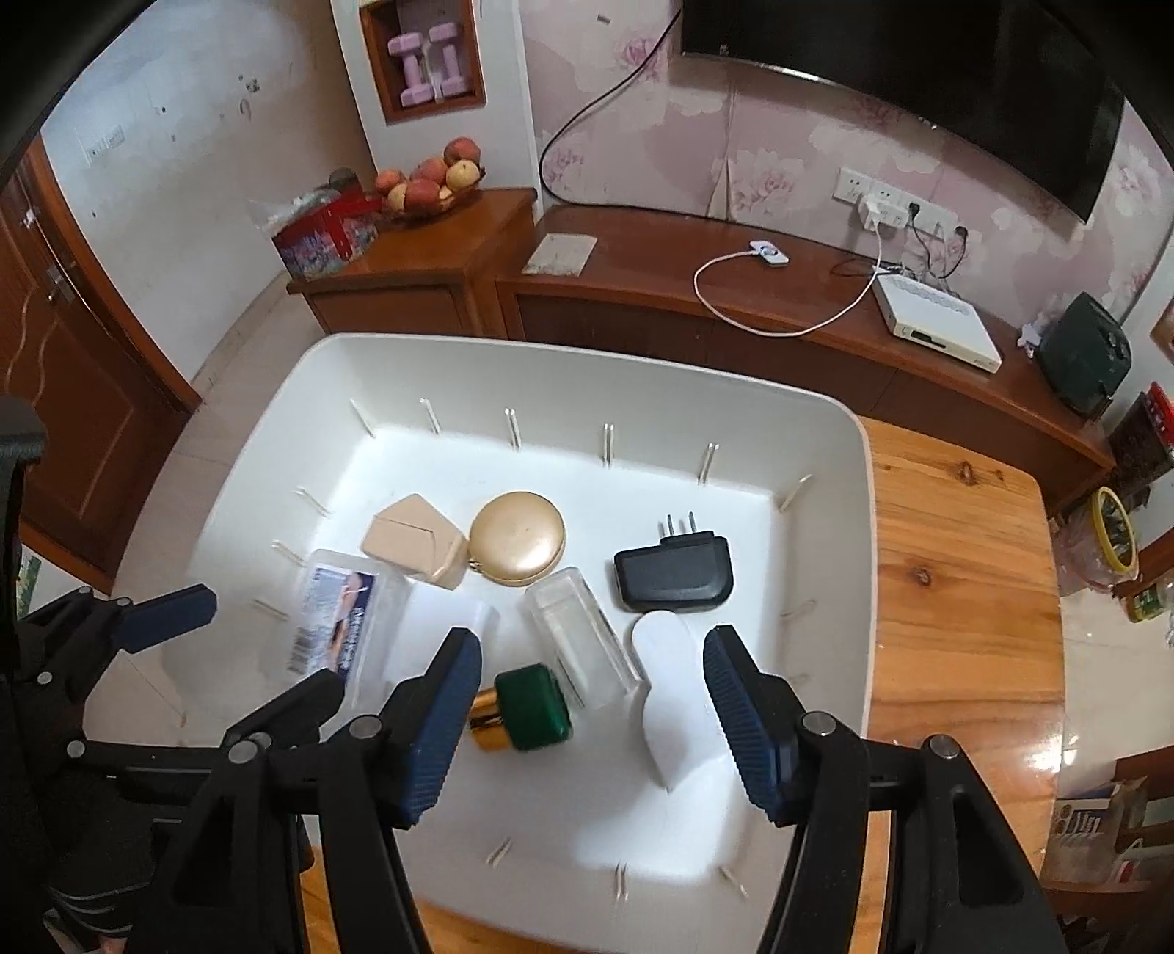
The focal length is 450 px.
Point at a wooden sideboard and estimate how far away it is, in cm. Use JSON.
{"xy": [734, 293], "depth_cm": 78.4}
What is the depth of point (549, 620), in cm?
21.2
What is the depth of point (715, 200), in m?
0.886
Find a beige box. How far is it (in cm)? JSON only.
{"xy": [414, 541], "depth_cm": 22.9}
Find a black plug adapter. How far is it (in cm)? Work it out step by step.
Position in the image: (674, 573)
Edge pixels: (616, 572), (729, 556)
Span in pixels = √((729 − 616)² + (572 − 556)²) = 114 px
Actual span ≈ 5.7 cm
Depth = focal length × actual span / span in pixels = 450 × 5.7 / 114 = 22.5 cm
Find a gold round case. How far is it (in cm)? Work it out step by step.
Position in the image: (517, 537)
Edge pixels: (469, 539), (566, 539)
Span in pixels = 566 − 469 = 97 px
Actual span ≈ 5.3 cm
Depth = focal length × actual span / span in pixels = 450 × 5.3 / 97 = 24.6 cm
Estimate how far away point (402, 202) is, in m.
0.720
